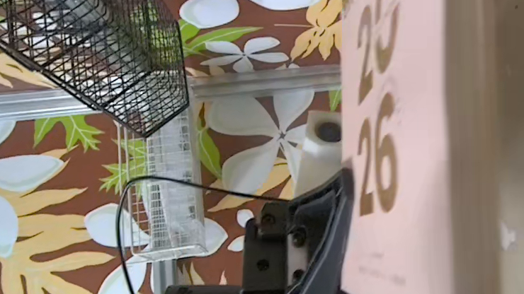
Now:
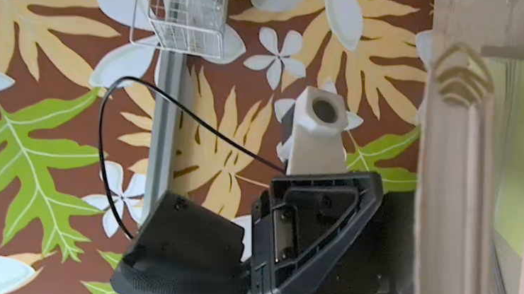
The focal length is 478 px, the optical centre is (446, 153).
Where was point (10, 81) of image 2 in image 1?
out of view
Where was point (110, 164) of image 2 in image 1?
out of view
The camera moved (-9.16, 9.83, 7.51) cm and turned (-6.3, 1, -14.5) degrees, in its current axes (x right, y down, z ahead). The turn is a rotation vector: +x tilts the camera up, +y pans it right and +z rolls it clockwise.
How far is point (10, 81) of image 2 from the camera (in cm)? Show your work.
In image 1: out of view, so can't triangulate
Estimated depth ~ 69.2 cm
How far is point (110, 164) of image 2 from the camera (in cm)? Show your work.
In image 1: out of view, so can't triangulate
Estimated depth ~ 72.3 cm
